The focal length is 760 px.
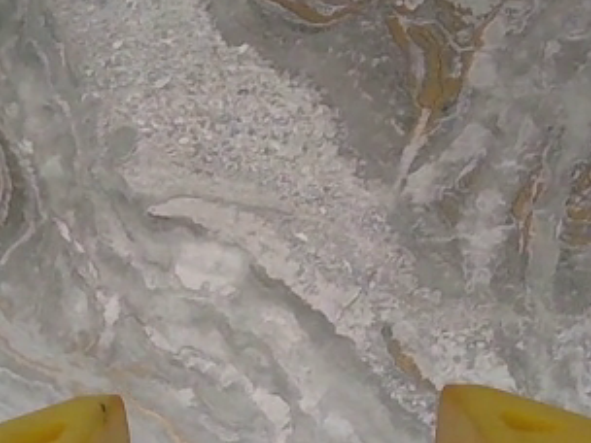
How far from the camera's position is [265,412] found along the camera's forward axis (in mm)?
213

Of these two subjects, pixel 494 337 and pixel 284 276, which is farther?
pixel 284 276

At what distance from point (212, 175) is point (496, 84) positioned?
0.278 ft

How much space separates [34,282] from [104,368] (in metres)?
0.039

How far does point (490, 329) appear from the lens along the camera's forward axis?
7.40 inches

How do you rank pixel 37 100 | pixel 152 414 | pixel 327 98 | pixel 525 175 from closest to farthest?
pixel 525 175
pixel 327 98
pixel 152 414
pixel 37 100

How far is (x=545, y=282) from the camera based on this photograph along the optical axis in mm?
183

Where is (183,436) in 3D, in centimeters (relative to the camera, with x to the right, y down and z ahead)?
(-3.2, 6.1, 22.4)

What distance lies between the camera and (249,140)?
218mm

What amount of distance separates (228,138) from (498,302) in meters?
0.088

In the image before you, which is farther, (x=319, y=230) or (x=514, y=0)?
(x=319, y=230)

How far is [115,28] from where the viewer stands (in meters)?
0.241

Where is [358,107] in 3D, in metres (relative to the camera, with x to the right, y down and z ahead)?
(0.017, -0.031, 0.204)

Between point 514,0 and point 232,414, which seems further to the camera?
point 232,414

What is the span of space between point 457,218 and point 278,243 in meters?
0.050

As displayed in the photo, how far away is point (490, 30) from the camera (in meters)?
0.189

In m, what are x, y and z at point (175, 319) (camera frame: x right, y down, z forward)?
(-0.035, 0.028, 0.227)

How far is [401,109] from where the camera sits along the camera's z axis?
19.9 cm

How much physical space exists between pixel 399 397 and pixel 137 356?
0.268 feet

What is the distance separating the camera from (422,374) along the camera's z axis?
0.195 m

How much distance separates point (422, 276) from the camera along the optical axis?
0.195m

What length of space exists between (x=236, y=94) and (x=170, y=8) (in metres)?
0.038

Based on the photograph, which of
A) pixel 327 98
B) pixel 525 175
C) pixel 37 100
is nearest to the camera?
pixel 525 175
